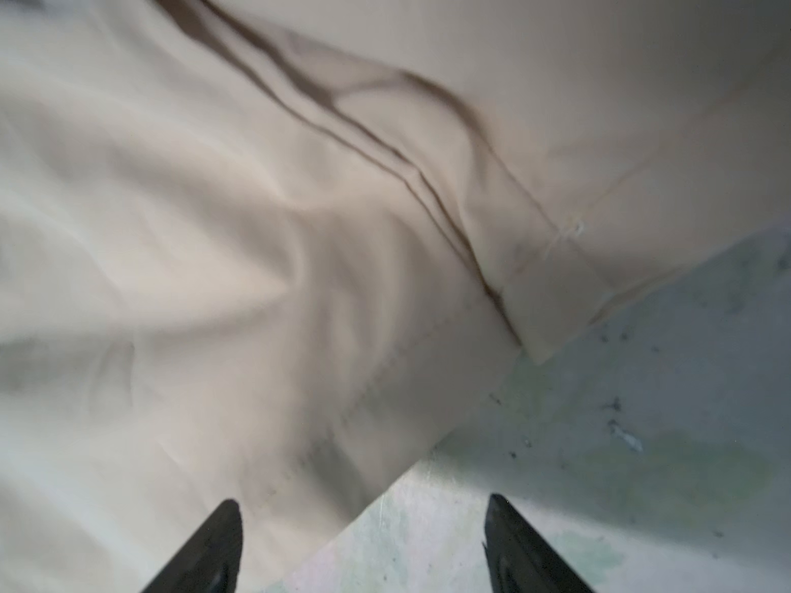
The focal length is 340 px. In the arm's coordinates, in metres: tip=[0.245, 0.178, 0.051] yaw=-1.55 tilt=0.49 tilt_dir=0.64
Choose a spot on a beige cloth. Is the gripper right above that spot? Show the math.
Beige cloth: at (205, 227)
Going straight down, the gripper lands at: (377, 455)
Error right in the picture ≈ -0.055 m
Error up in the picture ≈ 0.076 m
Picture right, in the arm's axes = (cos(yaw), sin(yaw)) = (cos(-1.55), sin(-1.55)) = (0.021, -1.000)
Picture up, in the arm's axes = (-sin(yaw), cos(yaw)) = (1.000, 0.021)
Move = error right × picture right + error up × picture up = -0.055 × (0.021, -1.000) + 0.076 × (1.000, 0.021) = (0.075, 0.057) m
Target = tip + move = (0.245, 0.178) + (0.075, 0.057) = (0.320, 0.235) m
Length of the move = √(0.075² + 0.057²) = 0.094 m
Lined up (within 0.02 m)? 0.094 ≥ 0.02, so no
